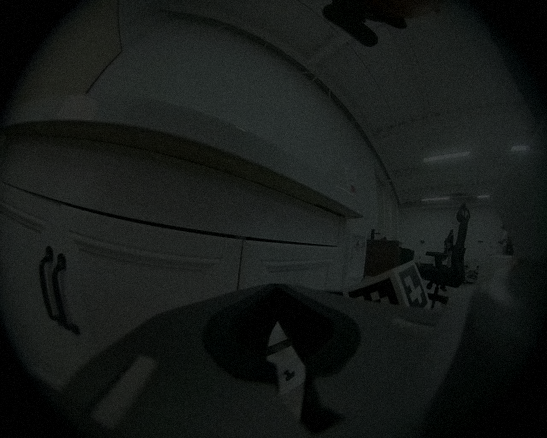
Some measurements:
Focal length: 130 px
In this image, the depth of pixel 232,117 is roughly 24.4 in.
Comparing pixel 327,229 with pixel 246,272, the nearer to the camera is pixel 246,272.
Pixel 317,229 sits 11.9 in from the camera.
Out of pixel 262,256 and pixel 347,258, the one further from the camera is pixel 347,258.
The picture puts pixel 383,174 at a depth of 108.9 in.
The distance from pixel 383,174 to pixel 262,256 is 161.9 in.
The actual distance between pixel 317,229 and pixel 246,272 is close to 7.6 in.
